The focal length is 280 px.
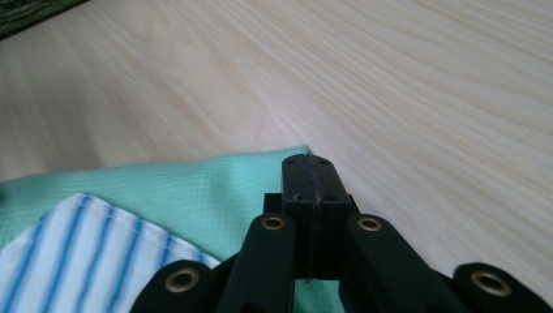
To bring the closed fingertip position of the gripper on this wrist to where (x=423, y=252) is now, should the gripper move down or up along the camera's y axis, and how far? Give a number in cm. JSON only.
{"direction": "down", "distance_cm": 3.6}

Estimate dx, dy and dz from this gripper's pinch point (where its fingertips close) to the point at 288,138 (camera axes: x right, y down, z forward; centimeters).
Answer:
(-0.2, -1.6, 4.8)

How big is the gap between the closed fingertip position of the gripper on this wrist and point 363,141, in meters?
0.059

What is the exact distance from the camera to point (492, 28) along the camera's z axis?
187 millimetres

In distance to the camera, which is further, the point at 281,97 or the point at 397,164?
the point at 281,97

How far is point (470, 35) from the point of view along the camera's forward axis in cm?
18.6

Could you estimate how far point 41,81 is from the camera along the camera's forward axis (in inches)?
8.09

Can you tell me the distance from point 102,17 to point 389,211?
26.7 centimetres

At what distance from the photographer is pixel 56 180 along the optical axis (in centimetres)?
14.9

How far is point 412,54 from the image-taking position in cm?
18.3

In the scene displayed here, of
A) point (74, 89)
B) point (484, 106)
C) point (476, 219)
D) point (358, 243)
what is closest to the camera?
point (358, 243)

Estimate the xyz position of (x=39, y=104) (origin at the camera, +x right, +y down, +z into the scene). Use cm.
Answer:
(-16.3, -3.5, 19.4)

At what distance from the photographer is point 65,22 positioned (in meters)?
0.239

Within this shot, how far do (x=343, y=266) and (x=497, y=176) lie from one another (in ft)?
0.377

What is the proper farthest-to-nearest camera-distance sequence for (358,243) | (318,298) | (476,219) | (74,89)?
1. (74,89)
2. (476,219)
3. (318,298)
4. (358,243)

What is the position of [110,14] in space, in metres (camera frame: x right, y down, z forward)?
(-0.140, -0.120, 0.238)

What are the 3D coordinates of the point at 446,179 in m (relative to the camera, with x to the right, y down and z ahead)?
(0.085, 0.011, 0.140)

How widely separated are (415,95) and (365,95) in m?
0.029

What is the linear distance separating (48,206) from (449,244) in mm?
194

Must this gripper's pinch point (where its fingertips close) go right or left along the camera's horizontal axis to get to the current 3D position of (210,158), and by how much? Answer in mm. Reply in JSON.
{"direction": "left", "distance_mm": 45}

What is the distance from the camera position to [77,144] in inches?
6.84

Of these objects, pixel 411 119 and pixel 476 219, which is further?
pixel 411 119

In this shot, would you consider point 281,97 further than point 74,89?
No

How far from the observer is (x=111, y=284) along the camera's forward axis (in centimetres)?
12.5

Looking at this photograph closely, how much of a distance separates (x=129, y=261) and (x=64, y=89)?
5.71 inches

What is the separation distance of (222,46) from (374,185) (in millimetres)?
143

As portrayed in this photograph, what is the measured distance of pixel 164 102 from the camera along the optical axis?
18.3 centimetres
